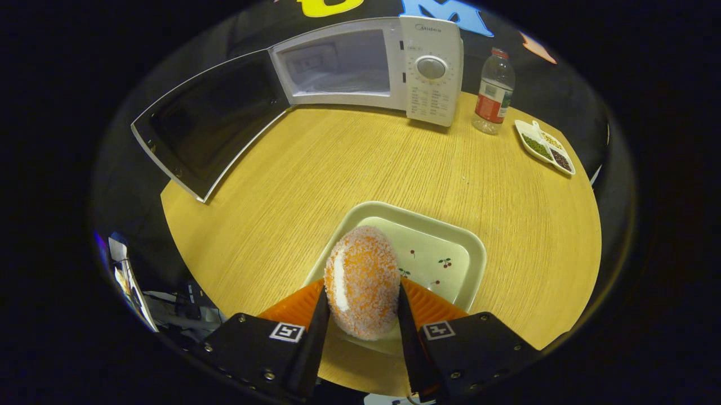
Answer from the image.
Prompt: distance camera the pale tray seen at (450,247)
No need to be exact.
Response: Roughly 17 cm.

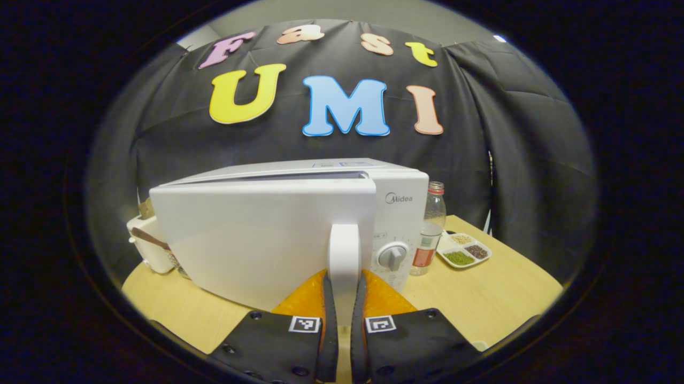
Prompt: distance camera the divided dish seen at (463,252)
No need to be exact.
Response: Roughly 37 cm.

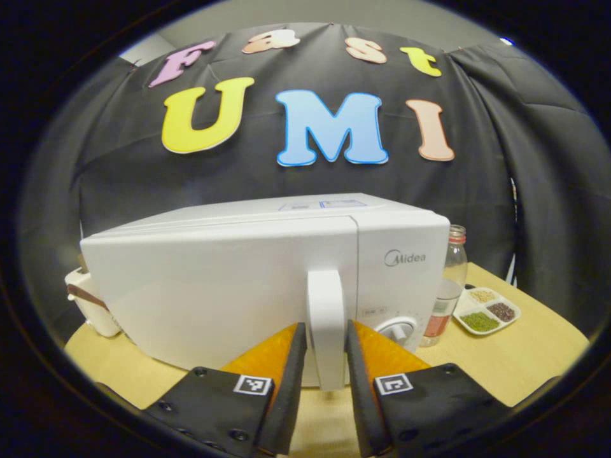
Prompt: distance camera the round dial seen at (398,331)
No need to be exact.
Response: Roughly 15 cm.

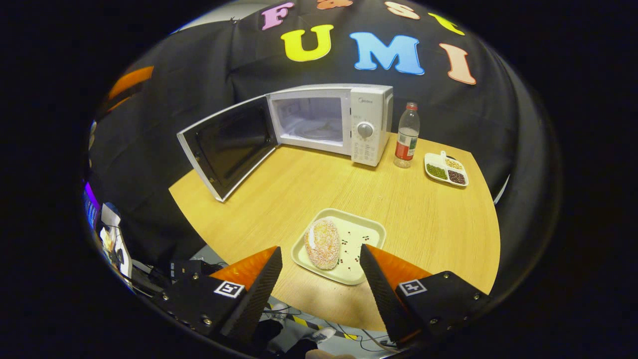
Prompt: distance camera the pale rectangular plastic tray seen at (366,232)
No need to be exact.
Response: Roughly 29 cm.

